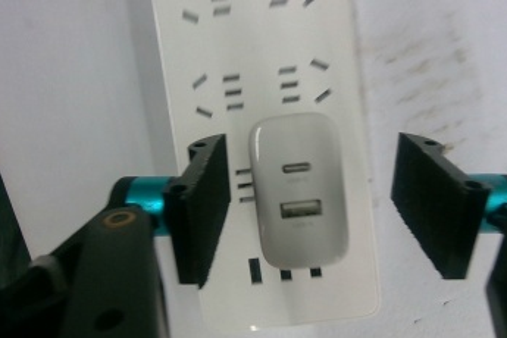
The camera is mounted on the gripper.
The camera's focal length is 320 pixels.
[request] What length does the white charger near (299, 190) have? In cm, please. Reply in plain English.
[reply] The estimate for the length of the white charger near (299, 190) is 6.8 cm.
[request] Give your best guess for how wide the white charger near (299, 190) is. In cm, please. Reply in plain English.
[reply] Measured across, the white charger near (299, 190) comes to 3.9 cm.
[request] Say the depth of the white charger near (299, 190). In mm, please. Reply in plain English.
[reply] Seen from the camera, the white charger near (299, 190) lies at a depth of 142 mm.
